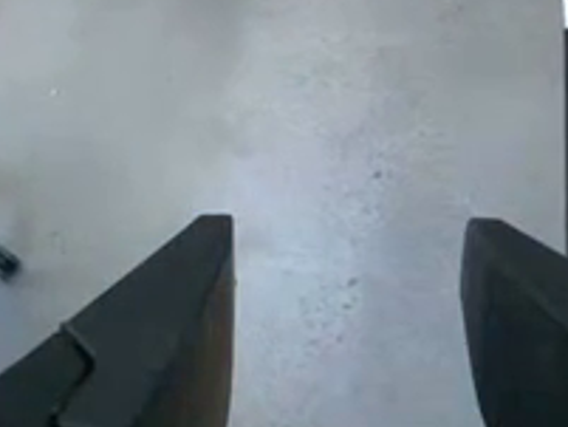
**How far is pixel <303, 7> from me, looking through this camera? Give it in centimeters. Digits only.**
182.2

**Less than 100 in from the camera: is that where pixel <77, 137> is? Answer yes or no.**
Yes

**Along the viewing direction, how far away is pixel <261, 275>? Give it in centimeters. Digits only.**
153.9

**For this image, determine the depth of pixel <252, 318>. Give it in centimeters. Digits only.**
150.4

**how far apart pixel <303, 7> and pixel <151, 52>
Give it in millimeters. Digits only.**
334

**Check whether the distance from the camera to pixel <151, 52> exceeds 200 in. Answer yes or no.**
No

